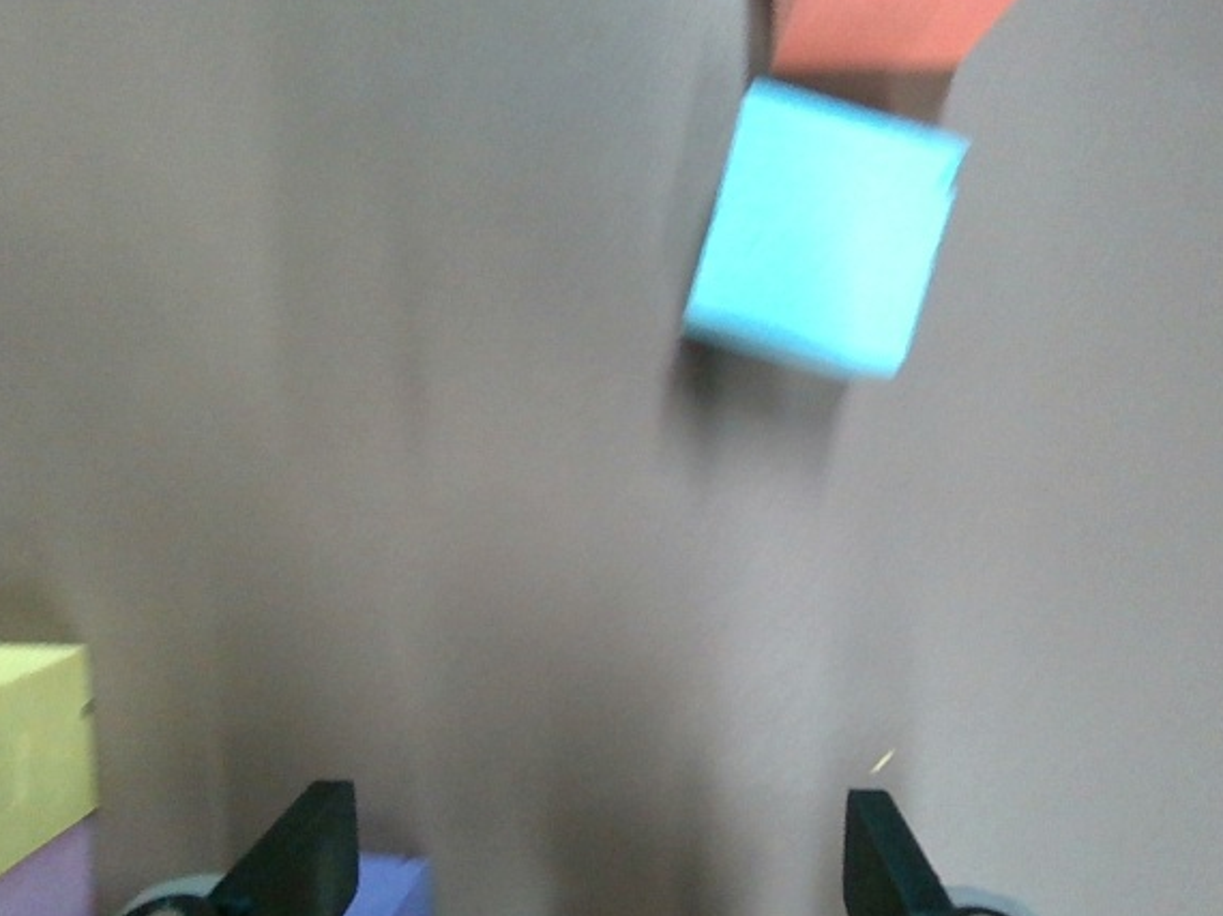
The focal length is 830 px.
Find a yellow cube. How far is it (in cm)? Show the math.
Position in the image: (26, 691)
Opposite edges: (28, 644), (28, 854)
Size in the image = 854 − 644 = 210 px
True size ≈ 7.1 cm
Distance = focal length × true size ÷ size in the image = 830 × 7.1 ÷ 210 = 28.1 cm
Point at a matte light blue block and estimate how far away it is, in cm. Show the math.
Position in the image: (835, 187)
Opposite edges: (718, 205), (935, 265)
Size in the image = √((935 − 718)² + (265 − 205)²) = 225 px
True size ≈ 5.8 cm
Distance = focal length × true size ÷ size in the image = 830 × 5.8 ÷ 225 = 21.4 cm
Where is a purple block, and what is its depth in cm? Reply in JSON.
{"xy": [43, 895], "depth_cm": 28.7}
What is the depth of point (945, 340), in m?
0.277
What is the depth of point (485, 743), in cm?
29.9
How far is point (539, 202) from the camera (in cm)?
27.3
